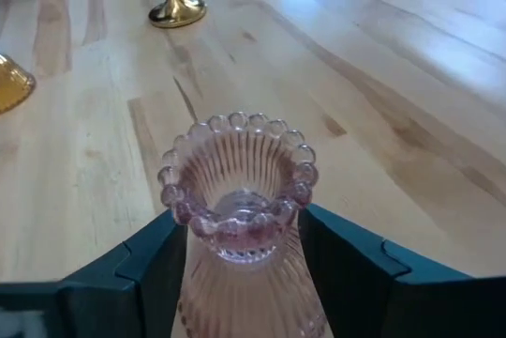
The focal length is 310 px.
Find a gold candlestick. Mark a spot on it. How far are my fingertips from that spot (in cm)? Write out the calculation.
Where the fingertips would meet: pixel (250, 219), depth ≈ 10.9 cm
Gold candlestick: pixel (175, 13), depth ≈ 32.9 cm
Forward = object depth - fingertip depth = 32.9 - 10.9 = 22.0 cm
Right of the fingertips ≈ -6.0 cm
Down from the fingertips ≈ -18.5 cm
Distance = √(forward² + right² + down²) = √(22.0² + (-6.0)² + (-18.5)²) = 29.4 cm
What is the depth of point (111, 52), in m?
0.310
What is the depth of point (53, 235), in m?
0.175
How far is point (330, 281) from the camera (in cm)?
8.3
